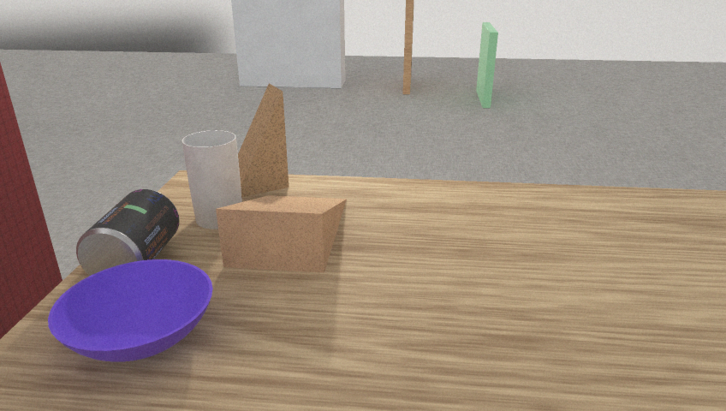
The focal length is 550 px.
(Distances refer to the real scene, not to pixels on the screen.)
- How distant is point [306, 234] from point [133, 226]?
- Roughly 19 centimetres.
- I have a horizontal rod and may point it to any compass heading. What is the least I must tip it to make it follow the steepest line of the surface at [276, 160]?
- Roughly 90°.
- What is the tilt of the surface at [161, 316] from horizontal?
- Roughly 1°.
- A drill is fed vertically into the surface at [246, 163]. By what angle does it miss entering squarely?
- Roughly 62°.
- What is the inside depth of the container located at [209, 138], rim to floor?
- Roughly 11 centimetres.
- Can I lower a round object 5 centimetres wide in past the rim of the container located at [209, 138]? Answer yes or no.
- Yes.
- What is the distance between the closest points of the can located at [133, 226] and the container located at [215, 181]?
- Roughly 4 centimetres.
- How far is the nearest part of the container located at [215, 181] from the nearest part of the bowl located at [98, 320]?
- Roughly 14 centimetres.
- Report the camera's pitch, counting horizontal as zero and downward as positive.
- Roughly 26°.
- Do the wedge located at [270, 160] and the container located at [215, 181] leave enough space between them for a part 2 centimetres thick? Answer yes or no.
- Yes.
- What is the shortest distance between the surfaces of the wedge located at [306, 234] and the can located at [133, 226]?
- Roughly 7 centimetres.
